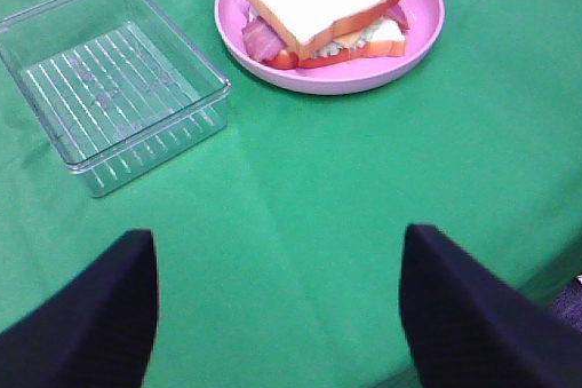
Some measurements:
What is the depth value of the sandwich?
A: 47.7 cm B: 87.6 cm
A

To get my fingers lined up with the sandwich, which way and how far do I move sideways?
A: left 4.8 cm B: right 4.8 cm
B

